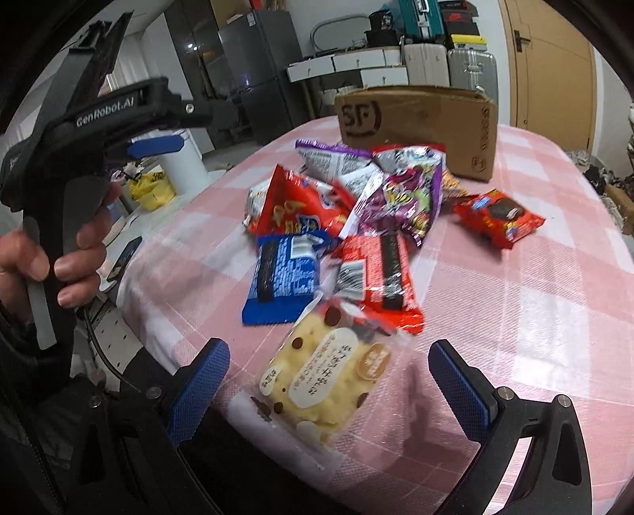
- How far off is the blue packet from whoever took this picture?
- 18.5 centimetres
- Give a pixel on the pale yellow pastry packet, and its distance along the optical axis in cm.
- x=329, y=376, 12.1 centimetres
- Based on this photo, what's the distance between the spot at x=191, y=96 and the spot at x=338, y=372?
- 389.6 centimetres
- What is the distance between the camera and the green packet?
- I can't find the green packet in this picture.
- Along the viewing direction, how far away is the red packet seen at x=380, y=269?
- 16.2 centimetres
